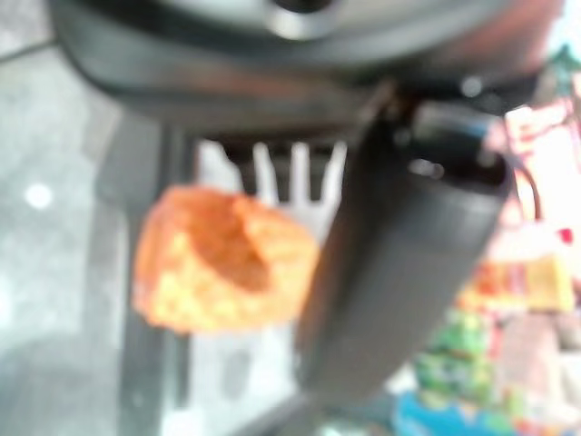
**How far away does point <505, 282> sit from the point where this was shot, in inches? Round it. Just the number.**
13

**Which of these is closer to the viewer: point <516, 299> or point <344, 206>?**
point <344, 206>

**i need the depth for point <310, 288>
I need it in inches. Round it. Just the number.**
3

